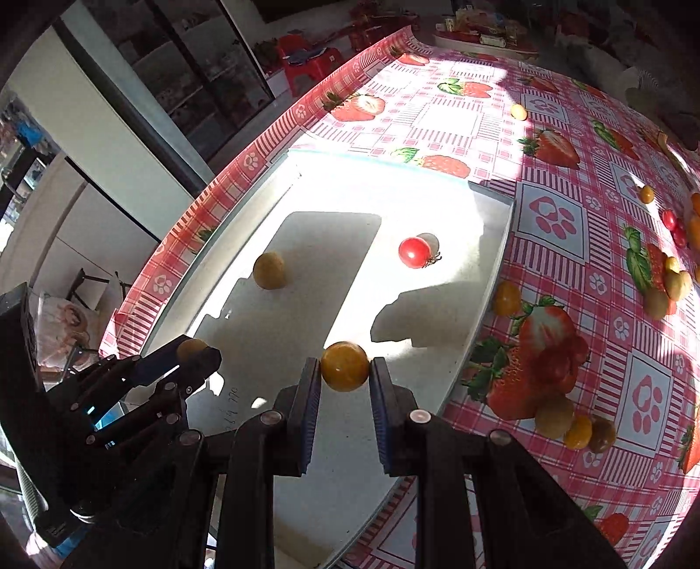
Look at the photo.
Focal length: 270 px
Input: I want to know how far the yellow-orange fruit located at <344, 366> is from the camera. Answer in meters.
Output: 0.107 meters.
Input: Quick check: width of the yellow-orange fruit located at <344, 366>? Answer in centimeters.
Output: 2.1 centimeters.
